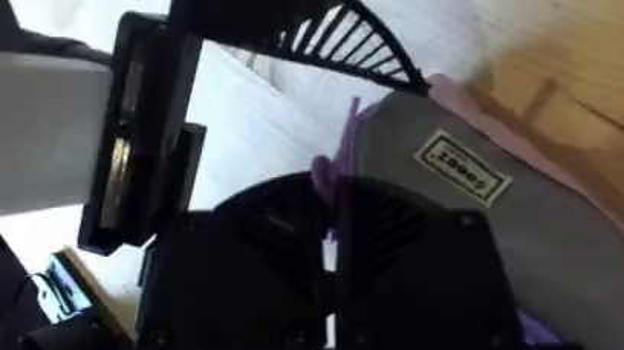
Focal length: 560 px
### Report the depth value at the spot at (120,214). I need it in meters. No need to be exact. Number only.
0.23

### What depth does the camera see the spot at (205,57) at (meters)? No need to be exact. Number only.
0.42

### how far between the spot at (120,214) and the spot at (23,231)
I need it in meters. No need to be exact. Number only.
0.48

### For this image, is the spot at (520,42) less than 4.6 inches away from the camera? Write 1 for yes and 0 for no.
0

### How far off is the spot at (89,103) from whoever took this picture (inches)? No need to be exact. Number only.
8

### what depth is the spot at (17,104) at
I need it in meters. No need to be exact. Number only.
0.18

